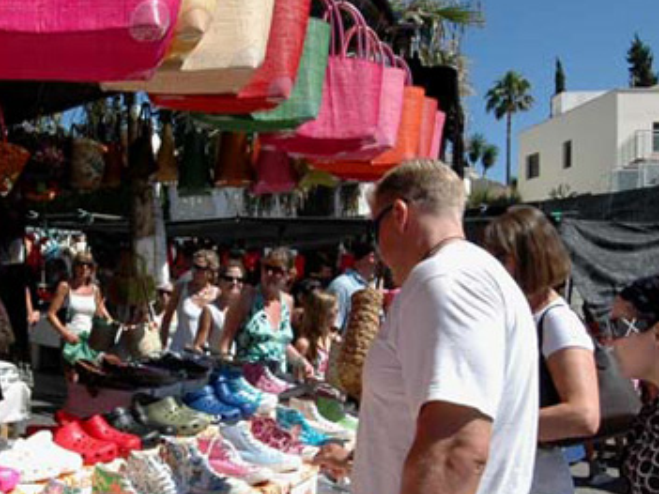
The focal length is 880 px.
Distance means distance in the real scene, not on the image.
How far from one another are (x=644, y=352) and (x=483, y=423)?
0.80 metres

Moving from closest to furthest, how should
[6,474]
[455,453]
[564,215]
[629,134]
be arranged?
1. [455,453]
2. [6,474]
3. [564,215]
4. [629,134]

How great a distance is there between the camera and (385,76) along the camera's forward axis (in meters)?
3.81

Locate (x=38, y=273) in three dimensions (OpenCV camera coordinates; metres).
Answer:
(-3.36, 0.30, 9.83)

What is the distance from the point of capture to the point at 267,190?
5.09 meters

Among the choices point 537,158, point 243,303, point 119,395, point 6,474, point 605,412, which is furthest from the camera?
point 537,158

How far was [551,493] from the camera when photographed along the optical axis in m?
2.90

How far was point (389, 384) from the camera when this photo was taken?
2177mm

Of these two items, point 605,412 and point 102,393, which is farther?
point 102,393

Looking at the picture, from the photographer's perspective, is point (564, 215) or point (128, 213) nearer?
point (128, 213)

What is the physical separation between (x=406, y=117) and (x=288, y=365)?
2.34 metres

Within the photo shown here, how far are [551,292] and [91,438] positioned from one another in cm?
168

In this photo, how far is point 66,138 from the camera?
4.64m

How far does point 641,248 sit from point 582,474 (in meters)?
2.97

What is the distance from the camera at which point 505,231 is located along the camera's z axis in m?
3.03

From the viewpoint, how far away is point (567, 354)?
9.37 feet

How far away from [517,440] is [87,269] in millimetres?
6077

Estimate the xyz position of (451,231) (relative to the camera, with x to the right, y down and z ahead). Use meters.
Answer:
(0.29, -0.03, 2.23)

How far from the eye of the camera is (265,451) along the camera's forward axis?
366cm

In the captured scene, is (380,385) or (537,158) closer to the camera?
(380,385)

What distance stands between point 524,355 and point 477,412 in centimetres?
27

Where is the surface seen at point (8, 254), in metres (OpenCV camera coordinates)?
(-2.34, 0.05, 6.18)

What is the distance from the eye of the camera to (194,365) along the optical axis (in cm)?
480
